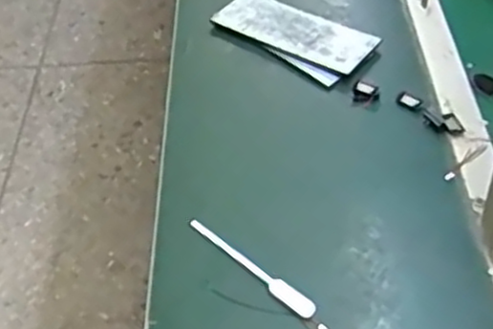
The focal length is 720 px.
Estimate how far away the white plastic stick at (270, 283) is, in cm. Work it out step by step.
Edges: (189, 222), (314, 315)
True size ≈ 14.1 cm
Apparent size = √((314 - 189)² + (315 - 222)²) = 156 px
Depth = focal length · true size / apparent size = 720 · 14.1 / 156 = 65.1 cm
